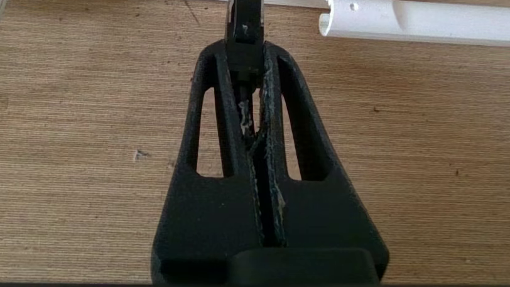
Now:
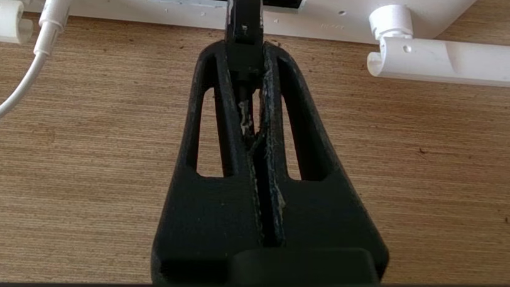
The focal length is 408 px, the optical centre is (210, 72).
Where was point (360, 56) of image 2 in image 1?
[315, 20]
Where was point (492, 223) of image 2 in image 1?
[443, 176]
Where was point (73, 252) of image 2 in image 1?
[24, 213]
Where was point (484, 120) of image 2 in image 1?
[437, 80]
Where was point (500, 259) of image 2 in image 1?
[450, 210]
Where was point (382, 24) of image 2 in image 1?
out of view
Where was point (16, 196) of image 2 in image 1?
out of view
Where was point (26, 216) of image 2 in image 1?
out of view
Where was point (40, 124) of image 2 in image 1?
out of view
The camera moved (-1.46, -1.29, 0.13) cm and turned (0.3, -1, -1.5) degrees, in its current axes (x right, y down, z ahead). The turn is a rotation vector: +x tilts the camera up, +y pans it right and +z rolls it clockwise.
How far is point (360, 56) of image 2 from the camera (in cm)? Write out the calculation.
Same point in image 1: (315, 20)
Lens distortion: small
Corrected for the turn = (315, 20) rotated by (-0.3, 1, 1.5) degrees = (324, 25)
Disparity in x = 324 − 360 = -36 px
Pixels from centre = 324 − 210 = 114 px
Depth = (focal length × move right − pixels from centre × move ahead) / disparity = (408 × (-1.46) − 114 × 0.13) / (-36) = (-595.68 − 14.82) / (-36) = -610.5 / (-36) = 17.0 cm
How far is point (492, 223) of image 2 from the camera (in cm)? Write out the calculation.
Same point in image 1: (443, 176)
Lens distortion: small
Corrected for the turn = (443, 176) rotated by (-0.3, 1, 1.5) degrees = (450, 186)
Disparity in x = 450 − 492 = -42 px
Pixels from centre = 450 − 210 = 240 px
Depth = (focal length × move right − pixels from centre × move ahead) / disparity = (408 × (-1.46) − 240 × 0.13) / (-42) = (-595.68 − 31.2) / (-42) = -626.88 / (-42) = 14.9 cm
